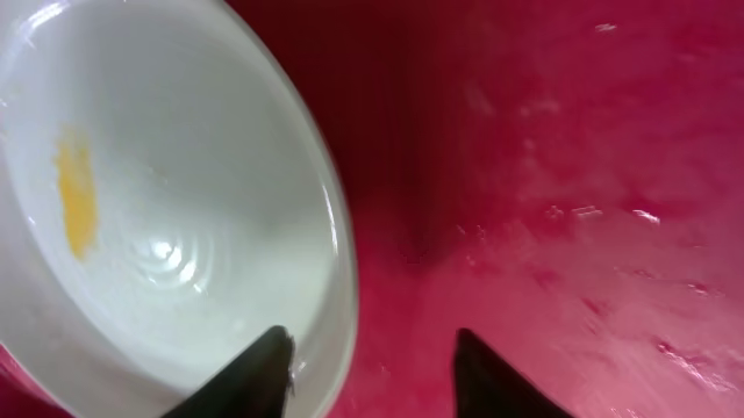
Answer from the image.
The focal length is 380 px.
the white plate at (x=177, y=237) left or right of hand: Left
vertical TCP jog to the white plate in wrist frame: Up: 0.1 cm
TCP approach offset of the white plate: 5.4 cm
